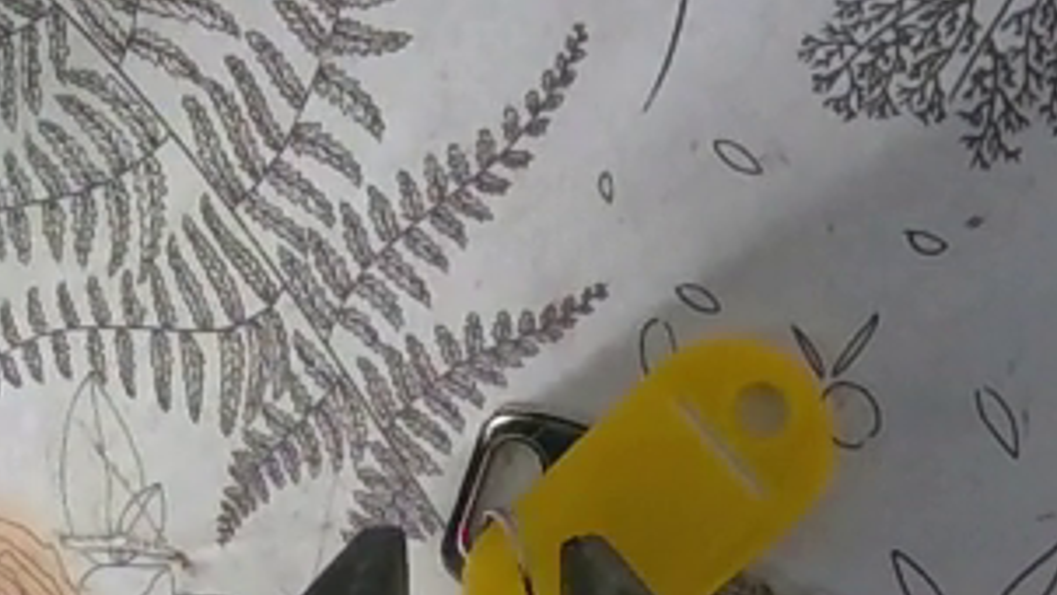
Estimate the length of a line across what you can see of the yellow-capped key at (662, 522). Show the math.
Real span ≈ 2.1 cm
Edge pixels: (581, 439), (722, 585)
Span in pixels = √((722 − 581)² + (585 − 439)²) = 203 px
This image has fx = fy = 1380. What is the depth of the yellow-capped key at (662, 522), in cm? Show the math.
Depth = focal length × real span ÷ span in pixels = 1380 × 2.1 ÷ 203 = 14.3 cm
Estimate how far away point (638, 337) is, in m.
0.15
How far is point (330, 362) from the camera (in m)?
0.17
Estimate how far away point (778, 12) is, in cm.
14.0
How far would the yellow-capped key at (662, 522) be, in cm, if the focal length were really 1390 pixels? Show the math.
Depth = focal length × real span ÷ span in pixels = 1390 × 2.1 ÷ 203 = 14.4 cm
